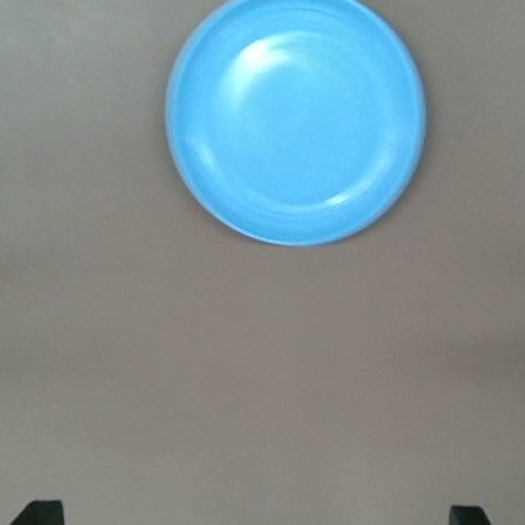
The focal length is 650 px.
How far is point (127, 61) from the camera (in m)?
0.531
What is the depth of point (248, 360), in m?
0.598
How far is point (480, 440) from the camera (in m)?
0.601
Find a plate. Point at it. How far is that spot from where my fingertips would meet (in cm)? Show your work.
Where the fingertips would meet: at (262, 517), depth ≈ 16.4 cm
Plate: at (295, 96), depth ≈ 52.2 cm
Ahead = object depth − fingertip depth = 52.2 − 16.4 = 35.8 cm
Right of the fingertips ≈ 0.3 cm
Down from the fingertips ≈ -20.7 cm
Straight-line distance = √(ahead² + right² + down²) = √(35.8² + 0.3² + (-20.7)²) = 41.4 cm
